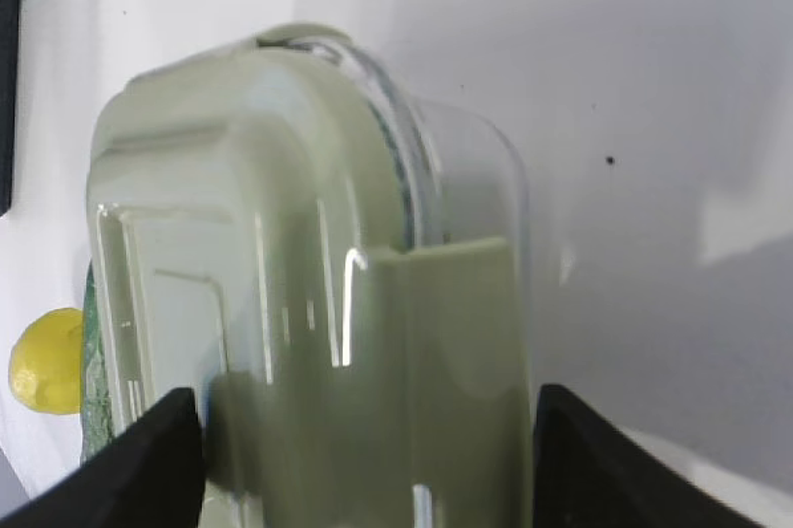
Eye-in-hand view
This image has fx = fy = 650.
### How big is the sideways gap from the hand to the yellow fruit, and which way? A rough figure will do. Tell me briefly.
6 inches left.

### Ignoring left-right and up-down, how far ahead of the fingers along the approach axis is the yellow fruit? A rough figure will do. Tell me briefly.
7 inches forward.

